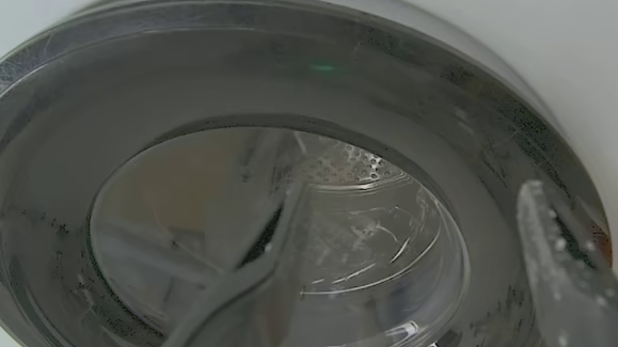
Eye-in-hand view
**Question:** How far away from the viewer does the spot at (423,19) sit (centimetres)? Round it. Use a full sentence.
**Answer:** Relative to the camera, the spot at (423,19) sits at a depth of 30 cm.

**Question:** Tell me the distance from the camera to the spot at (549,101). In centimetres, please. Round it. Use a full sentence.
**Answer:** The picture puts the spot at (549,101) at a depth of 33 cm.

**Question:** Is the spot at (129,298) farther from the camera than the spot at (475,286), or is it the other way around? Use a full sentence.
**Answer:** Of the pair the spot at (129,298) and the spot at (475,286), the one farther out is the spot at (129,298).

**Question:** what is distance of the spot at (276,28) to the camera
In centimetres, please. Round it. Use a full sentence.
**Answer:** The spot at (276,28) appears at a camera distance of 27 cm.

**Question:** Determine whether the spot at (338,275) is located at a distance greater than 80 cm from the camera. Write 1 for yes and 0 for no.
**Answer:** 0

**Question:** What's the camera's distance to the spot at (380,148) (centimetres)? Round it. Use a full sentence.
**Answer:** From the lens, the spot at (380,148) is about 34 cm away.

